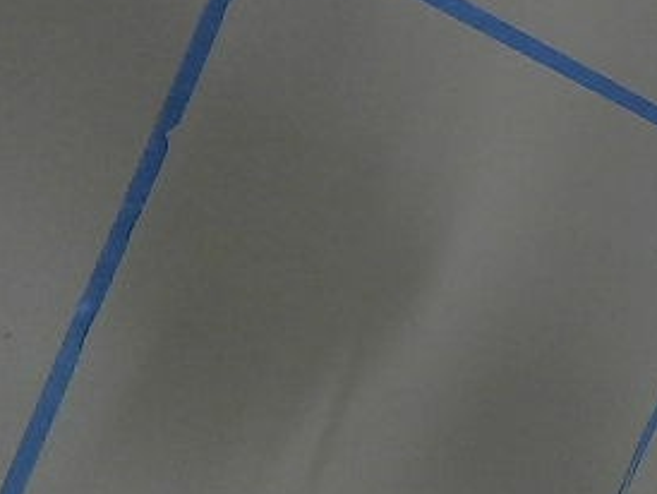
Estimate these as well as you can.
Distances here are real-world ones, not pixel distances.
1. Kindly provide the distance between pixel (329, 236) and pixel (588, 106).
164 mm.
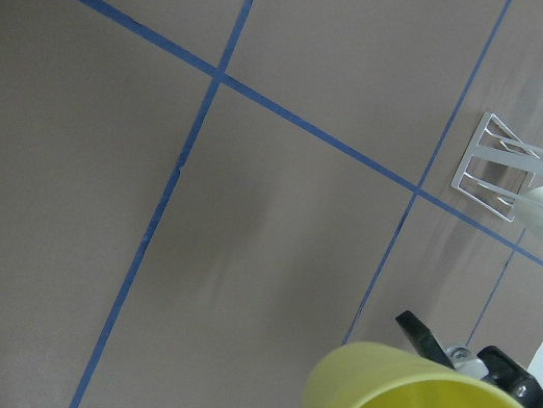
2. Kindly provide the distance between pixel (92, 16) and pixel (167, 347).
361 mm.
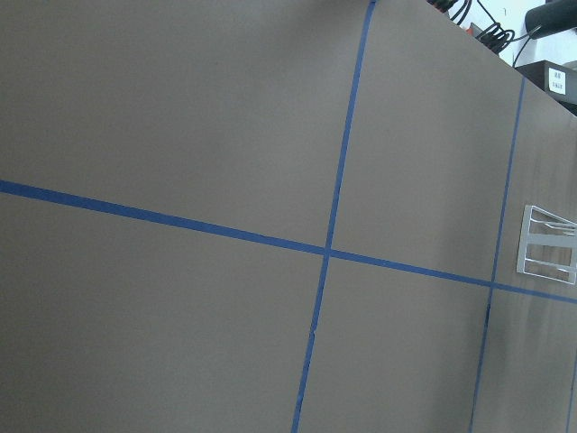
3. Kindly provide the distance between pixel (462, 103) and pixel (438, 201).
172 mm.
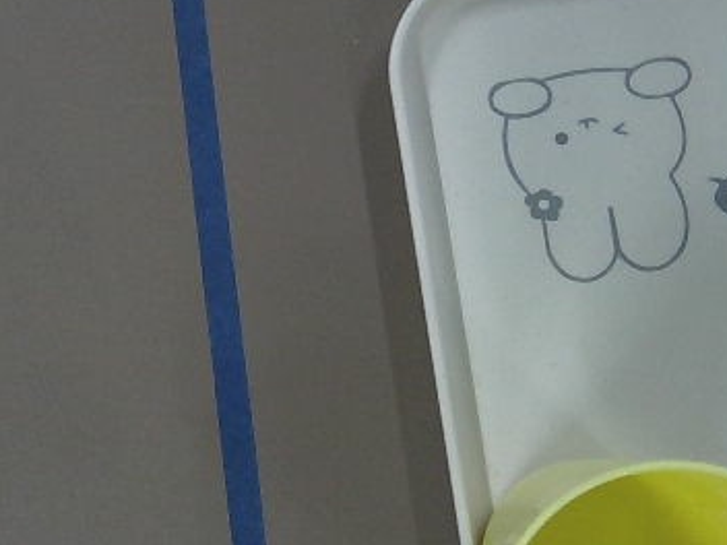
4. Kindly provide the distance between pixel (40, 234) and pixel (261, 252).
68 mm.
